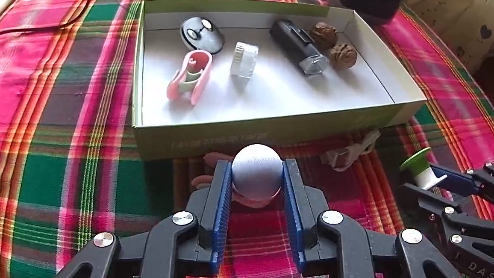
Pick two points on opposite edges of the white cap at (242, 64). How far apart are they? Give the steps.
True span ~ 2.7 cm
Edges: (240, 76), (248, 44)
Span in the image = sqrt((248 - 240)**2 + (76 - 44)**2) = 33 px
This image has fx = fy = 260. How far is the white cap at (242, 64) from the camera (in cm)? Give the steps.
Distance = focal length * true span / span in the image = 260 * 2.7 / 33 = 21.3 cm
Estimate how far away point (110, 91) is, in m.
0.185
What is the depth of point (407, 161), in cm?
17.6
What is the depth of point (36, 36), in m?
0.206
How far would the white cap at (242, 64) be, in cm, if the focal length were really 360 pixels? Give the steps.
Distance = focal length * true span / span in the image = 360 * 2.7 / 33 = 29.5 cm
